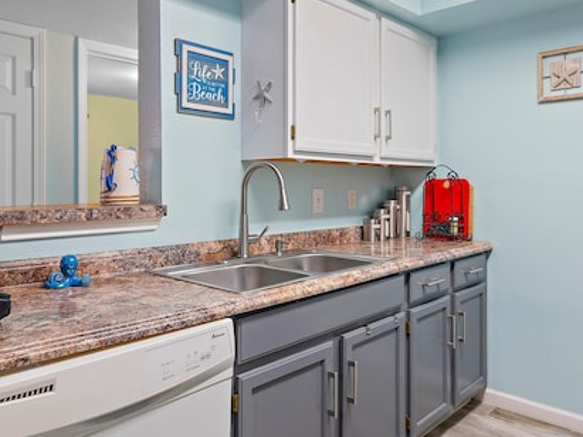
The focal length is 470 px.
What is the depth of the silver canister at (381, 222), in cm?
272.5
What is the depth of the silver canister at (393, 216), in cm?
280.3
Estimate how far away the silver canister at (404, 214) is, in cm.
283.4
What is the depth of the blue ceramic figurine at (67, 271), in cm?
147.6
